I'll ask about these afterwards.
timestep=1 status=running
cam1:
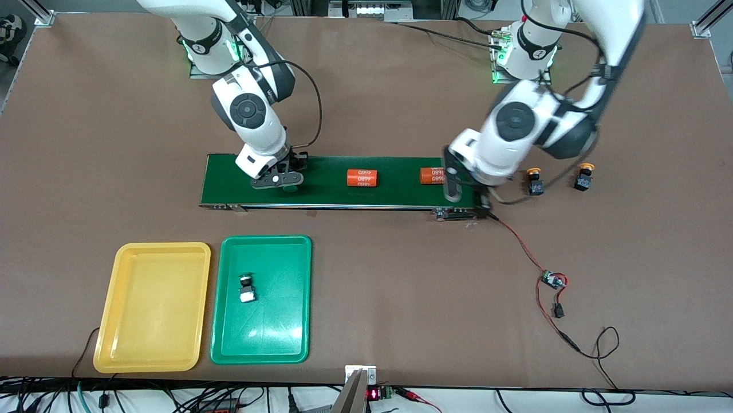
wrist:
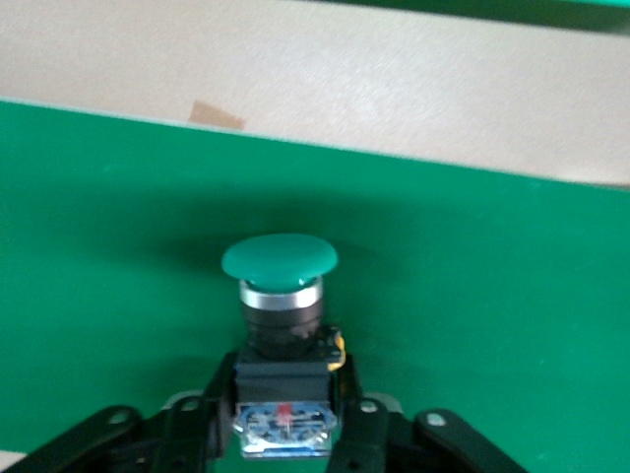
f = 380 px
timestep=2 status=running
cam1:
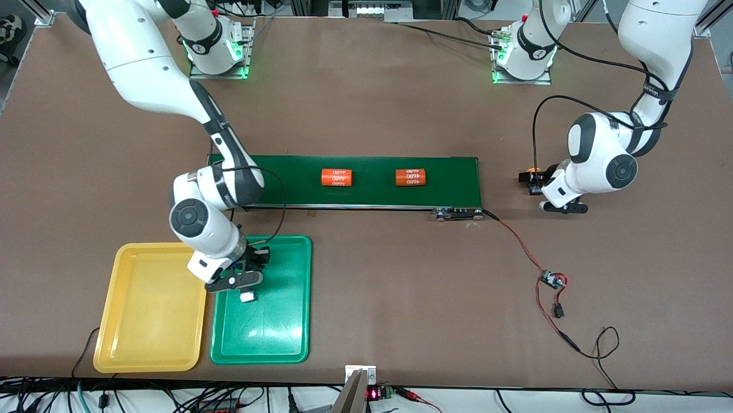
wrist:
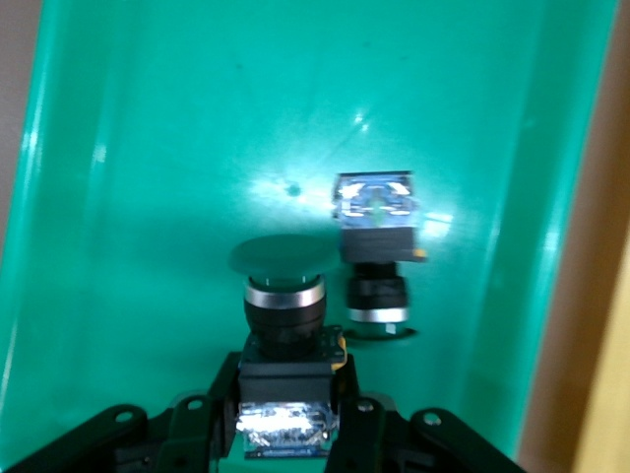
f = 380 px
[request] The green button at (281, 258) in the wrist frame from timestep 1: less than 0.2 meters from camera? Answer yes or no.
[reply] Yes
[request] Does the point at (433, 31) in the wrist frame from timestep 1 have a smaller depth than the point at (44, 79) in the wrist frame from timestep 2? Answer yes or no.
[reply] No
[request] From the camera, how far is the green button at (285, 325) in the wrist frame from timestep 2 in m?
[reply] 0.129
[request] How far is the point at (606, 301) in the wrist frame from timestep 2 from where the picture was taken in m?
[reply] 0.174
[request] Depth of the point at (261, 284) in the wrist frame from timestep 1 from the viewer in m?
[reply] 0.126
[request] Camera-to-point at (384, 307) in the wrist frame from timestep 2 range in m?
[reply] 0.165
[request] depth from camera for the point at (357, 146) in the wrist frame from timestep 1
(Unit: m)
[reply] 0.207
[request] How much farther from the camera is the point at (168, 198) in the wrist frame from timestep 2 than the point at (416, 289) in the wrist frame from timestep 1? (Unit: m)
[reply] 0.048
